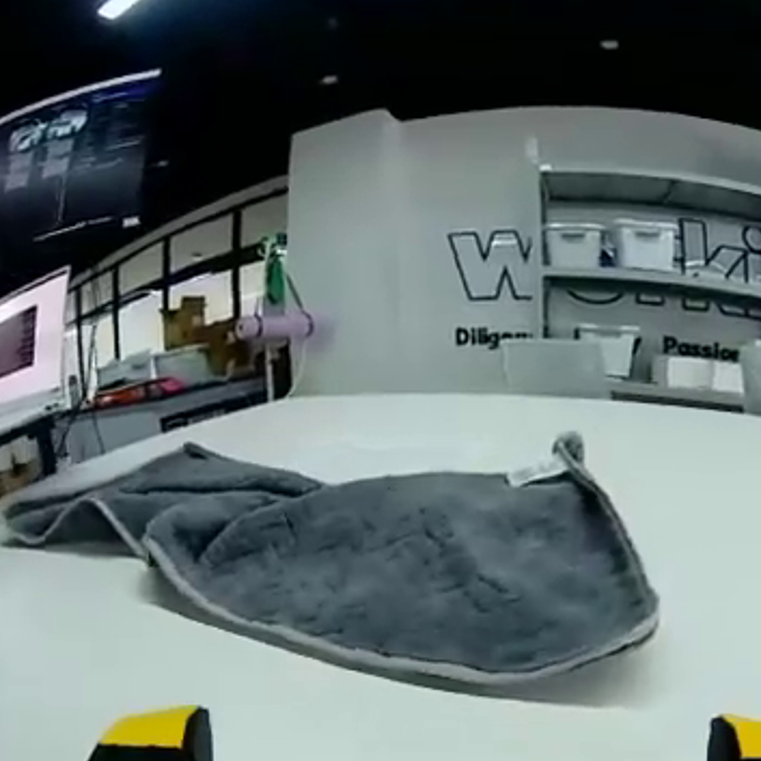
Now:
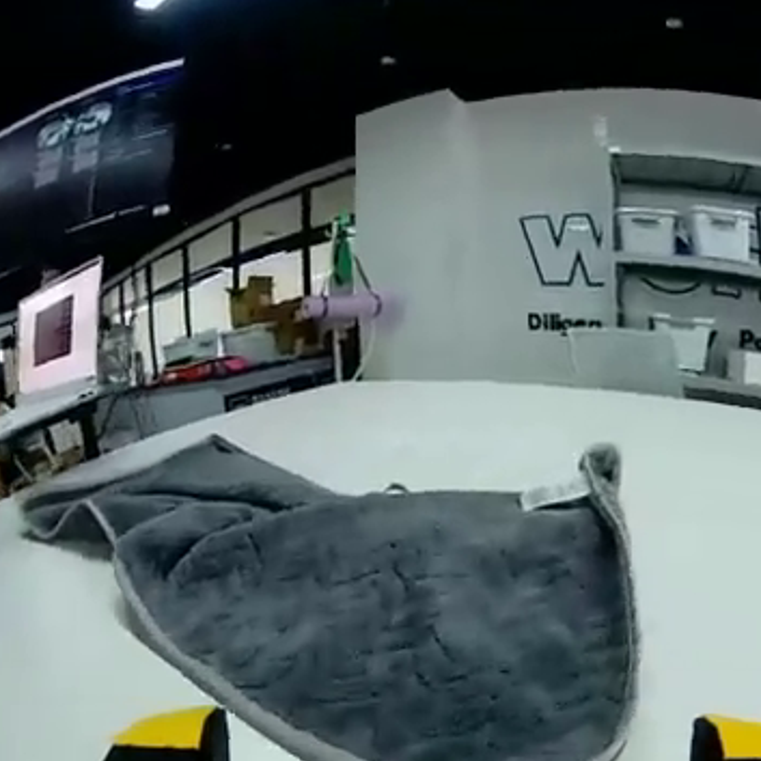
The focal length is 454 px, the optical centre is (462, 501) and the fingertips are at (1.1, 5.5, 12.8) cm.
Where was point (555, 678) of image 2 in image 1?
[582, 597]
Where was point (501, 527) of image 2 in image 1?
[500, 498]
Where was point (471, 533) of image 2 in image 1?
[478, 502]
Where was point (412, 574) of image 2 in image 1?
[442, 534]
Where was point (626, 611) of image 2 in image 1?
[623, 546]
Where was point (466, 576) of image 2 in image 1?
[485, 534]
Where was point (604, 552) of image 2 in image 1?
[590, 511]
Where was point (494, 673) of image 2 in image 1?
[534, 597]
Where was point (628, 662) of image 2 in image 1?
[636, 578]
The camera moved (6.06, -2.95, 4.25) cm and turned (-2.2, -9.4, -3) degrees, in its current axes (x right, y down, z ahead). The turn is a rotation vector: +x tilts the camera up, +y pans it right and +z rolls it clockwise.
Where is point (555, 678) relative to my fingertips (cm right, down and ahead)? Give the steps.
In image 1: (582, 597)
Lens distortion: small
Without the rotation = (582, 597) rotated by (2.2, 9.4, 3) degrees = (660, 592)
Disparity in x = 660 - 555 = 105 px
Pixels from centre = 660 - 462 = 198 px
Depth = (focal length · move right - pixels from centre · move ahead) / disparity = (454 · 6.06 - 198 · 4.25) / 105 = (2751.24 - 841.5) / 105 = 1909.74 / 105 = 18.2 cm
Right of the camera ≈ 4.0 cm
Down from the camera ≈ 7.6 cm
Offset = (right, down, depth) - fingertips = (4.0, 7.6, 18.2) - (1.1, 5.5, 12.8) = (2.9, 2.1, 5.4) cm
Is that point where the fingertips would close? no
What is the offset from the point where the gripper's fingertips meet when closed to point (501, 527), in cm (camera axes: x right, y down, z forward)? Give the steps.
In image 1: (500, 498)
Lens distortion: small
Without the rotation = (500, 498) rotated by (2.2, 9.4, 3) degrees = (577, 484)
Disparity in x = 577 - 501 = 76 px
Pixels from centre = 577 - 462 = 115 px
Depth = (focal length · move right - pixels from centre · move ahead) / disparity = (454 · 6.06 - 115 · 4.25) / 76 = (2751.24 - 488.75) / 76 = 2262.49 / 76 = 29.8 cm
Right of the camera = (x - centre x) · depth / focal length = (501 - 462) · 29.8 / 454 = 2.6 cm
Down from the camera = (y - centre y) · depth / focal length = (527 - 501) · 29.8 / 454 = 1.7 cm
Offset = (right, down, depth) - fingertips = (2.6, 1.7, 29.8) - (1.1, 5.5, 12.8) = (1.5, -3.8, 17.0) cm
Is that point where the fingertips would close? no
